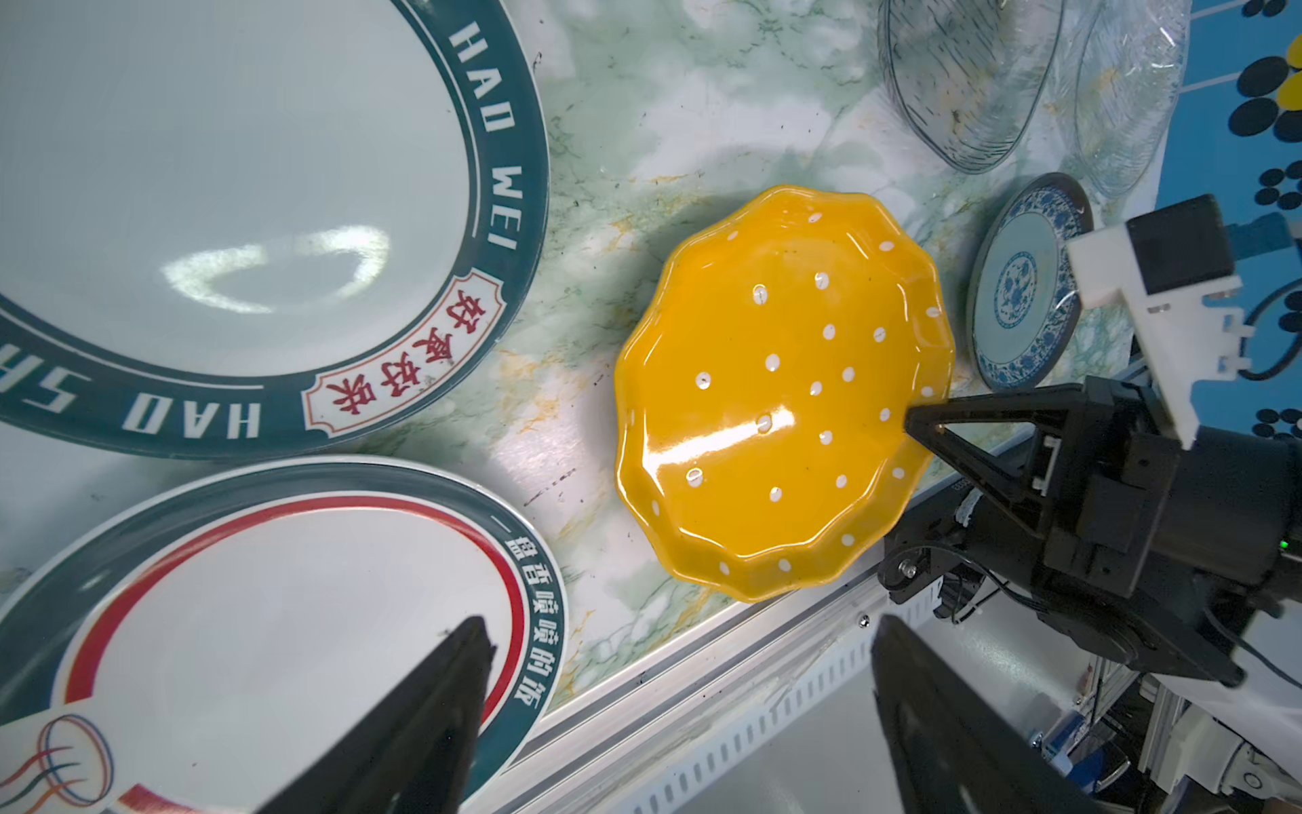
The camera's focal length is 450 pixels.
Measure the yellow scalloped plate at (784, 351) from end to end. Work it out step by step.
Physical size ~ 19.8 cm
Endpoints: (689, 580), (877, 202)
Size in the image = sqrt((877 - 689)**2 + (580 - 202)**2) = 422 px
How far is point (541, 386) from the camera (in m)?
0.205
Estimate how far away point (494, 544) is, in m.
0.202
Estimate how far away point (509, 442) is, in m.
0.204
